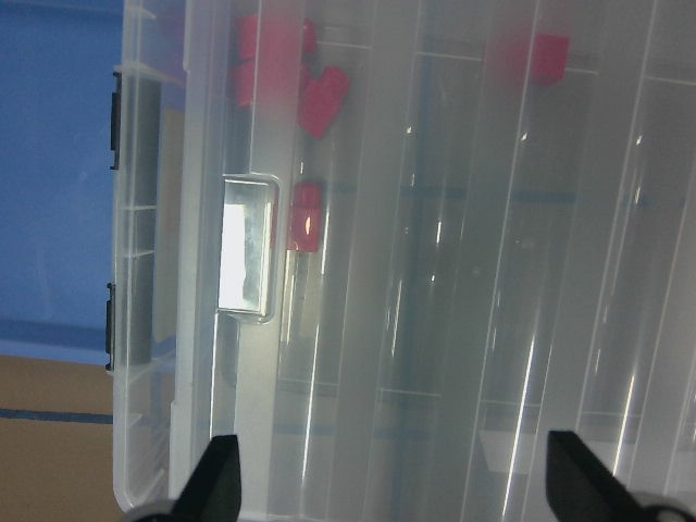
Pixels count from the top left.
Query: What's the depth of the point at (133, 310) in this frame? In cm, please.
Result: 29.4
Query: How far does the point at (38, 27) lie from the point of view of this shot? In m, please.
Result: 0.431
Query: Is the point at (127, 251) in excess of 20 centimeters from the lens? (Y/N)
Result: Y
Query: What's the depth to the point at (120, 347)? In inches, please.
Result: 11.7
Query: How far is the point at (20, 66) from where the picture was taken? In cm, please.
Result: 43.8
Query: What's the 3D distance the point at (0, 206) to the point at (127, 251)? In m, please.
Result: 0.267
